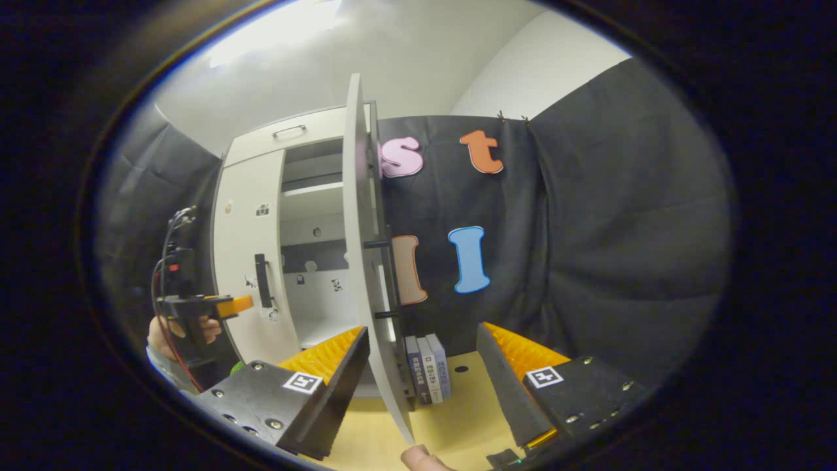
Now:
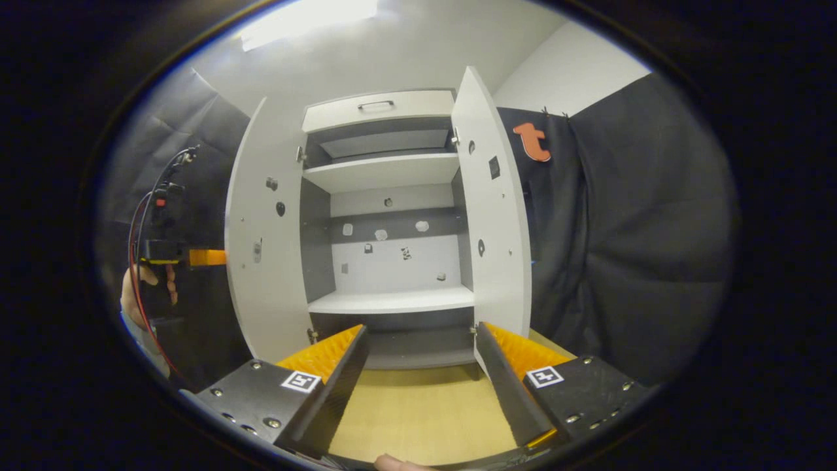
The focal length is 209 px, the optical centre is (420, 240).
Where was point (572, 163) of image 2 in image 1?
[530, 172]
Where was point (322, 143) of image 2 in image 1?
hidden
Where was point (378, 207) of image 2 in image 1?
[308, 237]
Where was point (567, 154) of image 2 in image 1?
[524, 162]
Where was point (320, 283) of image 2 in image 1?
hidden
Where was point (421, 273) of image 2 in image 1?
[354, 305]
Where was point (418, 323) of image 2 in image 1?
hidden
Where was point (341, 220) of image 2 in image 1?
hidden
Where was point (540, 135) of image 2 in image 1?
[492, 143]
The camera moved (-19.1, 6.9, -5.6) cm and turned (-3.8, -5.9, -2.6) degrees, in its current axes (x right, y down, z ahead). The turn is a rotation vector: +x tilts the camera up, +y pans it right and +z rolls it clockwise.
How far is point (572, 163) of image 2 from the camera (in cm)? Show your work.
Match in image 1: (530, 172)
Lens distortion: too large to triangulate
Depth by eye ≈ 85.5 cm
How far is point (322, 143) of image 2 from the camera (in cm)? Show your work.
Match in image 1: hidden, so can't triangulate
Depth by eye ≈ 62.9 cm
